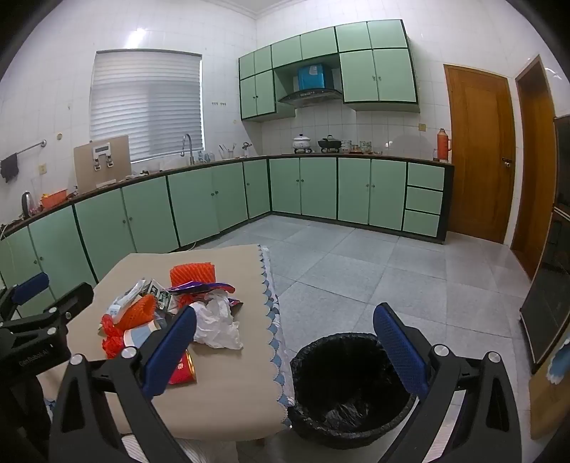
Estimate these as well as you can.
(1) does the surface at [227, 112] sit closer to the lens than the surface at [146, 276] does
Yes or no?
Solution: No.
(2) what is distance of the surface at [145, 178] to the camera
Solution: 150 centimetres or so.
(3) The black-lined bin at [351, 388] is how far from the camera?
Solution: The depth is 58 centimetres.
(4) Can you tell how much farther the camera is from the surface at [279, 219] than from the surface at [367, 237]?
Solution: Looks like 68 centimetres.
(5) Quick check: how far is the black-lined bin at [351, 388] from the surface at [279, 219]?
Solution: Roughly 228 centimetres.
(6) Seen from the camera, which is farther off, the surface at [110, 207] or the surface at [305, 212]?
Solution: That would be the surface at [305, 212].
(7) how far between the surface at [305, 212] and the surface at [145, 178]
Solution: Roughly 180 centimetres.
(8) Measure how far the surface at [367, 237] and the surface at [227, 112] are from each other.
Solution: ~245 centimetres
